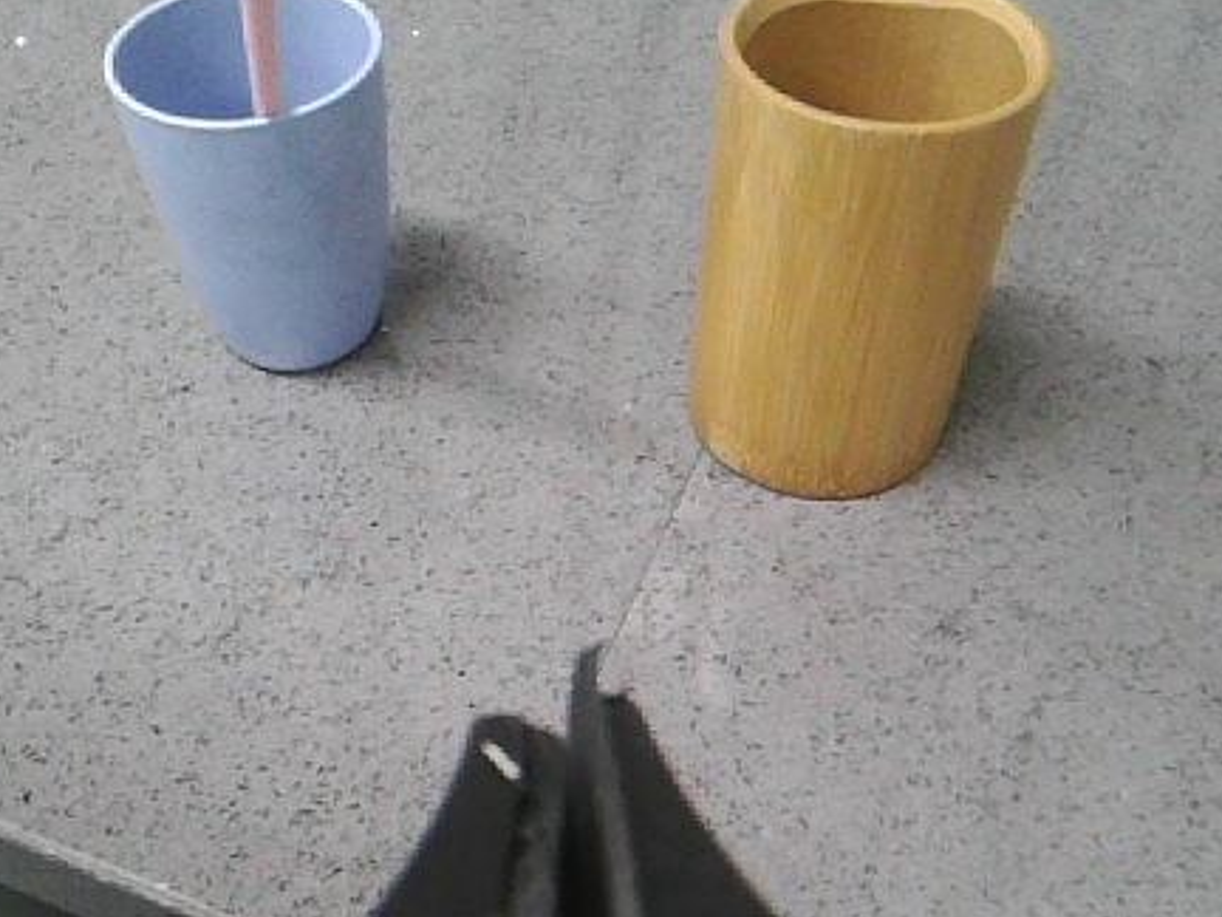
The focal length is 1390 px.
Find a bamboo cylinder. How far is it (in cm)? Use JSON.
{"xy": [878, 83], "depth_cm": 39.4}
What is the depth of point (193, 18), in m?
0.426
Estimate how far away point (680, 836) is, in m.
0.090
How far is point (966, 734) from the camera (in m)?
0.363
